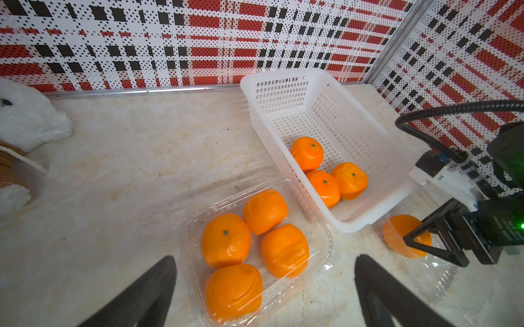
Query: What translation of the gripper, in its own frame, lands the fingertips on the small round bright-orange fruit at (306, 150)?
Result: Right: 8.8 centimetres, down: 6.7 centimetres and forward: 29.2 centimetres.
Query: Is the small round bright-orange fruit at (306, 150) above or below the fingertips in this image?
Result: Above.
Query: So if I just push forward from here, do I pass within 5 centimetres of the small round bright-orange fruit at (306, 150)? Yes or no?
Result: No.
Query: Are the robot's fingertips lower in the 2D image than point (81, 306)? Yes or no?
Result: No.
